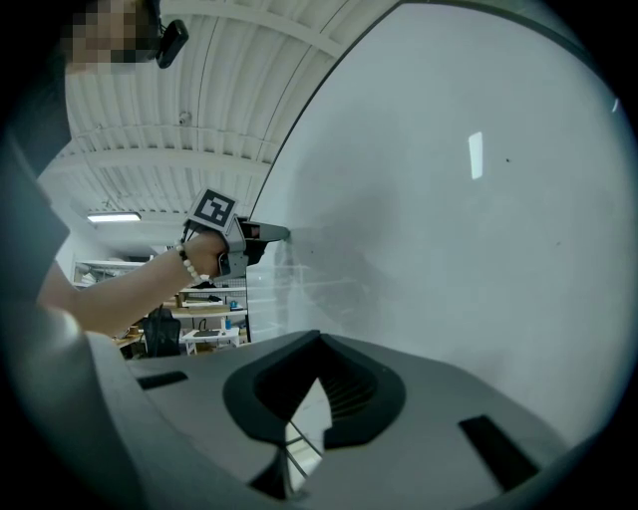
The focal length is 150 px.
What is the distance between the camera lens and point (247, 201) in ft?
8.35

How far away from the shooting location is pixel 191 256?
211 mm

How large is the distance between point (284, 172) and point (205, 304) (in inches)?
104.34

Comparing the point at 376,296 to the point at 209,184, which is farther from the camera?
the point at 209,184

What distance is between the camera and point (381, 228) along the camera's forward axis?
0.14m

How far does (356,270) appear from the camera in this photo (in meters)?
0.17

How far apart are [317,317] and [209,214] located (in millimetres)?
237

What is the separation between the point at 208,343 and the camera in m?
2.12

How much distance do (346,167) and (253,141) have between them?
1941 mm

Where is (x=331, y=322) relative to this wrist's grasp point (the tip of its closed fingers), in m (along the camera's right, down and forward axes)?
(0.025, 0.043, 0.092)

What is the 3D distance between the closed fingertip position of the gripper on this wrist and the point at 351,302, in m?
0.08

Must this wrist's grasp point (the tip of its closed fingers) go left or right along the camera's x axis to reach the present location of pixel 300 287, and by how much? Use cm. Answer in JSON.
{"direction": "left", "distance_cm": 2.7}

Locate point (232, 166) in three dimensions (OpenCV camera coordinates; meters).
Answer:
(-1.100, -1.113, 1.618)

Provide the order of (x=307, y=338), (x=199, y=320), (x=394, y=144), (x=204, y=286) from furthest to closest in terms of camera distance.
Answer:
1. (x=199, y=320)
2. (x=204, y=286)
3. (x=394, y=144)
4. (x=307, y=338)

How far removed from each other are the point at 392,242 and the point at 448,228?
0.05 meters

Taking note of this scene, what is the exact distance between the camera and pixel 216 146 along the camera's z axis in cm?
138.6

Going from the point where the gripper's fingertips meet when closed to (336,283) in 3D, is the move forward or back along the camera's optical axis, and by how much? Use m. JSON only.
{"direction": "forward", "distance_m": 0.089}

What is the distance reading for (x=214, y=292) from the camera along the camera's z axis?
7.571 feet

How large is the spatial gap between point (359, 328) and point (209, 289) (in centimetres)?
289.7

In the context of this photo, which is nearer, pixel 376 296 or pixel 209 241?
pixel 376 296

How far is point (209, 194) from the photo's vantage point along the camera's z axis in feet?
0.68

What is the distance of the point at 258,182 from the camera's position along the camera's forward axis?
2143mm

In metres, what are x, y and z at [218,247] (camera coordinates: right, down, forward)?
(-0.169, -0.010, 0.228)

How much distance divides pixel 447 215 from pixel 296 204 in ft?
0.89

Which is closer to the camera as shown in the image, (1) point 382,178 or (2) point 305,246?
(1) point 382,178

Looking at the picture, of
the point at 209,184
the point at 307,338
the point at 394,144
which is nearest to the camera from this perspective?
the point at 307,338

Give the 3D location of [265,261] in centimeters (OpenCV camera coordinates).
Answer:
(-17.8, 2.6, 48.9)
